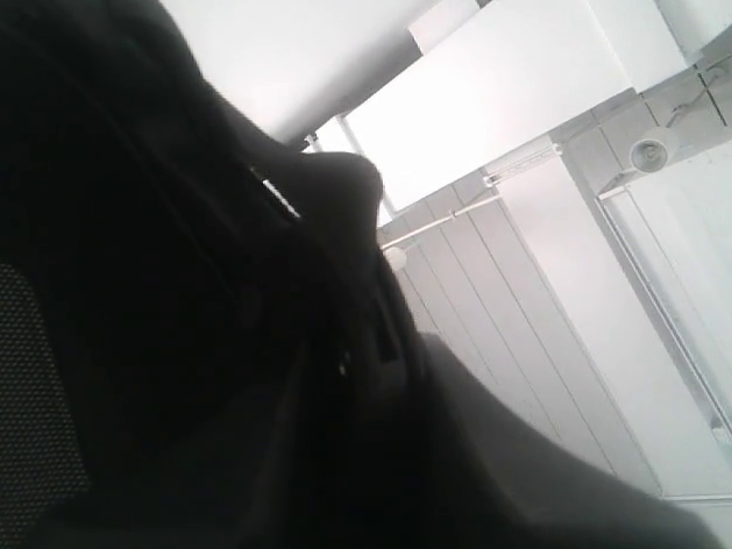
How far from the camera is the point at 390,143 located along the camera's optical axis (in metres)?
3.353

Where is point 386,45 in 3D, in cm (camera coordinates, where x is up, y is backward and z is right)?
(119.9, -295.9, 11.0)

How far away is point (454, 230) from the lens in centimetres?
499.6

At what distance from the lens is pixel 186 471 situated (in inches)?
2.61

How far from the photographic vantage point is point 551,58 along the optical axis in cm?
243.9

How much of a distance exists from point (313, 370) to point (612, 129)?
12.824 feet

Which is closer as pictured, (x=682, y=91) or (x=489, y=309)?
(x=682, y=91)

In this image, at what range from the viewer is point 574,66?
7.852ft

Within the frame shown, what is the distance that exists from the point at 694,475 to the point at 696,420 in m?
0.281

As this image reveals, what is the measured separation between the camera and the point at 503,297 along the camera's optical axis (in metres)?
4.724

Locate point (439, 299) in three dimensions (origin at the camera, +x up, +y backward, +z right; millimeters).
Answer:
(-237, -5470, 699)

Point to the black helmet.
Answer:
[168, 286]

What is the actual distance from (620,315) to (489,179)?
101.0cm

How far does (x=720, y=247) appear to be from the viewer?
2276 mm

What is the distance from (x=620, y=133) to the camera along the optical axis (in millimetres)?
3564

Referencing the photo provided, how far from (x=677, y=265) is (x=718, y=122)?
1662 mm

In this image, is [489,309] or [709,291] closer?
[709,291]

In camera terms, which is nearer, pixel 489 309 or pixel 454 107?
pixel 454 107
